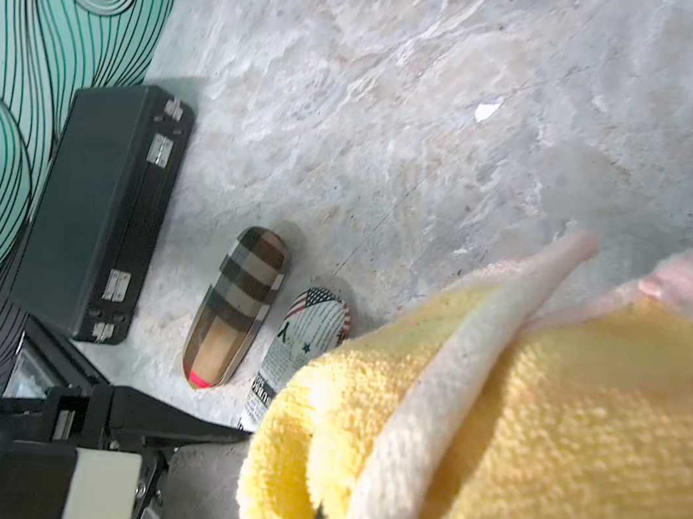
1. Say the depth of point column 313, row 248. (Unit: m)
Approximately 0.435 m
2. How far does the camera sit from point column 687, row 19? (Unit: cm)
Approximately 30.3 cm
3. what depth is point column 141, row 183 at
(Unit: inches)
Approximately 21.9 in
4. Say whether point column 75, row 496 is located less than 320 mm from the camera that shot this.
Yes
